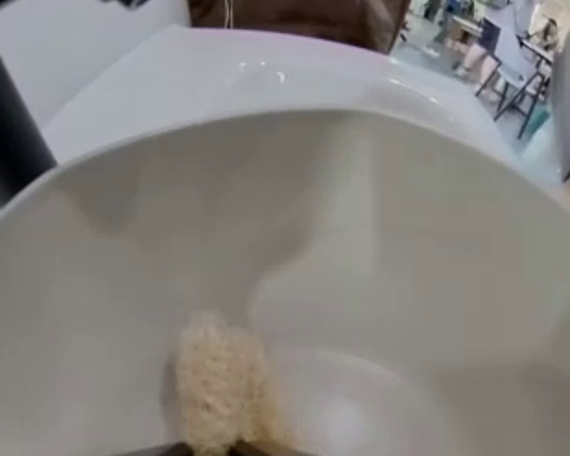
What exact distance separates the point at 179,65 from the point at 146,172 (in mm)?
236

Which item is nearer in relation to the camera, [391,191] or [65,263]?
[65,263]

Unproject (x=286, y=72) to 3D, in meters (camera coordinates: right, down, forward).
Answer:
(0.008, -0.163, 0.300)

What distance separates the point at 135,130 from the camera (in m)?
0.187

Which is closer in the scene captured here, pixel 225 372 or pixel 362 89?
pixel 225 372

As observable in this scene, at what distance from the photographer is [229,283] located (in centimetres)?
11.2

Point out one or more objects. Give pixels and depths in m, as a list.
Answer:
- tan sponge (216, 386): 0.087 m

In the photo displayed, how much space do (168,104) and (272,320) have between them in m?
0.193

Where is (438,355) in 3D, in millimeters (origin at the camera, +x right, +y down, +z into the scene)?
(77, 55, 124)

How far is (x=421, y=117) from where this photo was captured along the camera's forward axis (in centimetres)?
29.8

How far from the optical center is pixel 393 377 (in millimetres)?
123

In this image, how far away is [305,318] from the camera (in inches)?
4.84

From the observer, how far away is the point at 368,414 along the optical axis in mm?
112

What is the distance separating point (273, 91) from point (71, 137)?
18.8 cm

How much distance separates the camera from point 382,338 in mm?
126

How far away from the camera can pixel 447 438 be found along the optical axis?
112 millimetres

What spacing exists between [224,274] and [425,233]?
0.088 meters

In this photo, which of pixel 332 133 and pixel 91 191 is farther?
pixel 332 133
